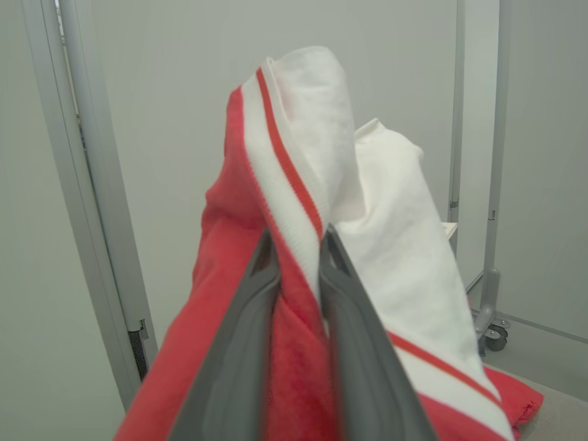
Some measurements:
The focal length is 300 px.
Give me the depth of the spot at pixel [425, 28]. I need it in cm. I'd say 72.6 centimetres.
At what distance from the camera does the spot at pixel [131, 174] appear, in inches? Looks like 15.8 inches.
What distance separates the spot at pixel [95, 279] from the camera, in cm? Its depth is about 40.0 centimetres.
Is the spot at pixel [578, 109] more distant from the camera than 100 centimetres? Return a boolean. False
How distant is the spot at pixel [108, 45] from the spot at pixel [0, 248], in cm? Somewhere around 26.2 centimetres.
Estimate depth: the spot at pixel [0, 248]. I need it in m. Depth: 0.336 metres.
